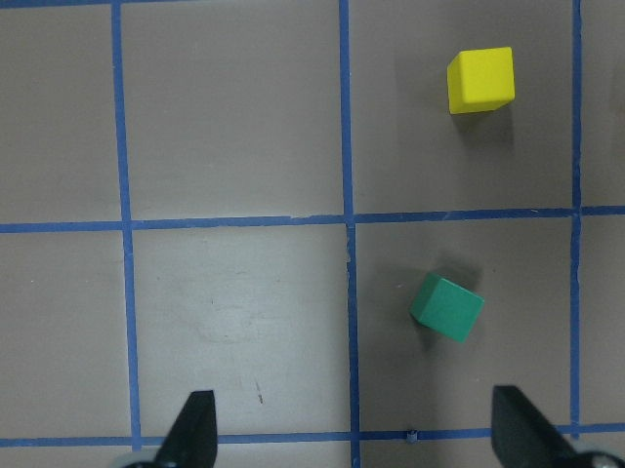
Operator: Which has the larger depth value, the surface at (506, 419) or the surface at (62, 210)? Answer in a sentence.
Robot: The surface at (62, 210) is more distant.
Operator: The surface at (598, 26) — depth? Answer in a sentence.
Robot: The camera is 47.2 centimetres from the surface at (598, 26).
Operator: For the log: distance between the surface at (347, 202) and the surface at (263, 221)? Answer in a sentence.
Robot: I get 9.2 centimetres.
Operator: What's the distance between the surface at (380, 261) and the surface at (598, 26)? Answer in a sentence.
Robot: The distance is about 33.7 centimetres.
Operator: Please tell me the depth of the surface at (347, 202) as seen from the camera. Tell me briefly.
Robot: Estimated at 48.1 centimetres.
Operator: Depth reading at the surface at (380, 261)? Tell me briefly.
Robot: Roughly 48.5 centimetres.
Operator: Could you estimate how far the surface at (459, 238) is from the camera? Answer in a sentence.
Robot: I'd say 48.5 centimetres.
